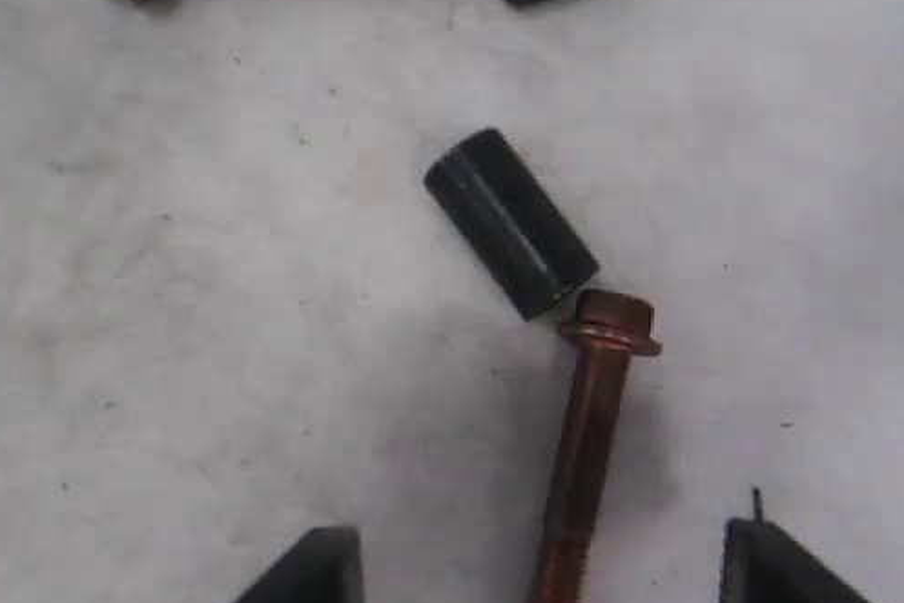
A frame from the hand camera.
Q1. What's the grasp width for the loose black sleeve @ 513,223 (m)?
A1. 0.017 m

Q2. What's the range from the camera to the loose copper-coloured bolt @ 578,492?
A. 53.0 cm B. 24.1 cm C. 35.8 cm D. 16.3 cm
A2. D. 16.3 cm

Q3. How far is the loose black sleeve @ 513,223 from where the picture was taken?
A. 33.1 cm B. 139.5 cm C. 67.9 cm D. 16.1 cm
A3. D. 16.1 cm

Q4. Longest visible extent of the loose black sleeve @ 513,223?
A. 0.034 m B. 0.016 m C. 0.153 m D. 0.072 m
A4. A. 0.034 m

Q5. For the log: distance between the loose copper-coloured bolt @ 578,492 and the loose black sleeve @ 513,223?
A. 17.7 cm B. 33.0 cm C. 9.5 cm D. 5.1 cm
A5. D. 5.1 cm

